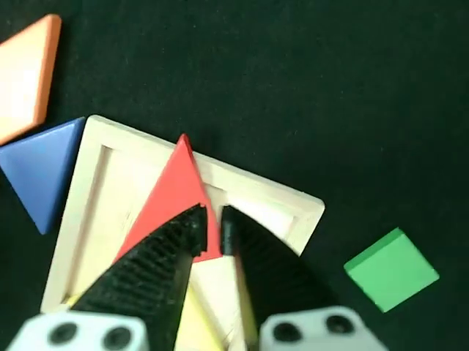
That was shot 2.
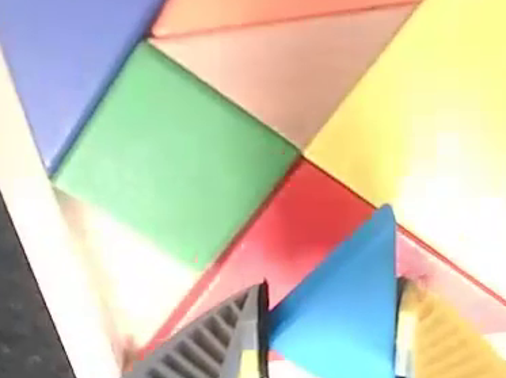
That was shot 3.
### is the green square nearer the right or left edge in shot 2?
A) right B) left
A)

